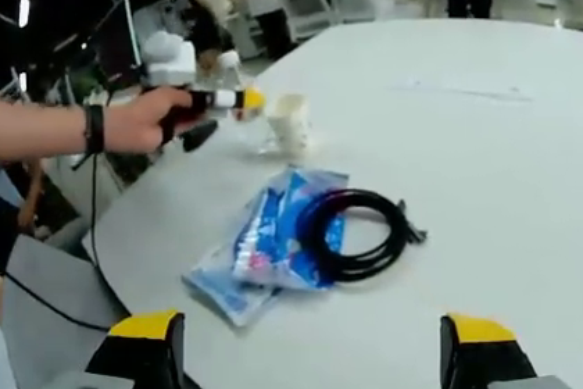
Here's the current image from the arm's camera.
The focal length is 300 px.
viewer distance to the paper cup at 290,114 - 404 millimeters
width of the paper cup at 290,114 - 54 millimeters
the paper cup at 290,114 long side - 96 millimeters
